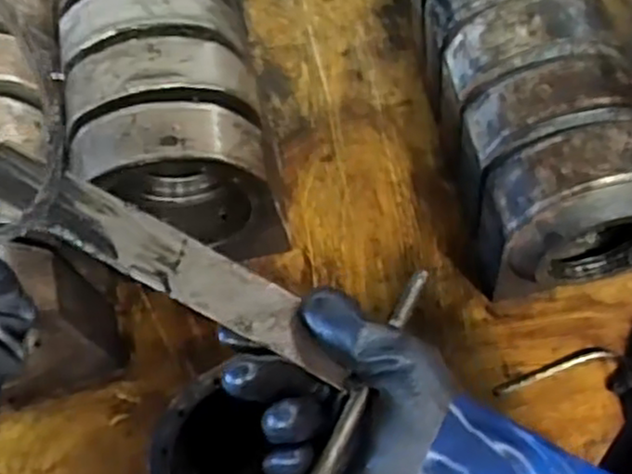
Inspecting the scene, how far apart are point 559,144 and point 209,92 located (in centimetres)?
41.0

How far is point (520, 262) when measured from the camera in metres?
0.779

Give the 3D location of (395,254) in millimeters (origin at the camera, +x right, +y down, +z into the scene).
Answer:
(112, 24, 961)

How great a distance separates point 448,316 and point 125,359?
415mm

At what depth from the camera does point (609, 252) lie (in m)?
0.833

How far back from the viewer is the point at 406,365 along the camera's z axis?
35.0 centimetres

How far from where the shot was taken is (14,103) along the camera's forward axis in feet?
2.919

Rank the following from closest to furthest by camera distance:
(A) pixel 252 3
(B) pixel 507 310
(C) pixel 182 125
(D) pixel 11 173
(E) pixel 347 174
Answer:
1. (D) pixel 11 173
2. (C) pixel 182 125
3. (B) pixel 507 310
4. (E) pixel 347 174
5. (A) pixel 252 3

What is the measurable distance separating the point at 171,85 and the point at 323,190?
11.23 inches

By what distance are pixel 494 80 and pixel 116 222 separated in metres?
0.556

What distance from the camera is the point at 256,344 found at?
0.374m

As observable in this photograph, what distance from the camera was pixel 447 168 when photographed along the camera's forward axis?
100.9 centimetres

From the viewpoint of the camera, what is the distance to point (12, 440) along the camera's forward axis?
914mm

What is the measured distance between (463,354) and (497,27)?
0.415m

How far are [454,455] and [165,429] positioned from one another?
0.504 metres

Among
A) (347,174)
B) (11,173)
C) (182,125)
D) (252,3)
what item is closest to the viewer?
(11,173)

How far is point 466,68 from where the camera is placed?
0.839 m

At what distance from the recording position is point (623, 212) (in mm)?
690

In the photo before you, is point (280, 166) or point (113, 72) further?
point (280, 166)

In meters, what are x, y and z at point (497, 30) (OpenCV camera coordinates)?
(0.220, -0.249, 0.829)

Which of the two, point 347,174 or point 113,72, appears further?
point 347,174

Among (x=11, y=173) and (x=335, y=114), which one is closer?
(x=11, y=173)

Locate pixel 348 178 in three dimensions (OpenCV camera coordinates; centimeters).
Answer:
(5.1, -8.5, 103.7)
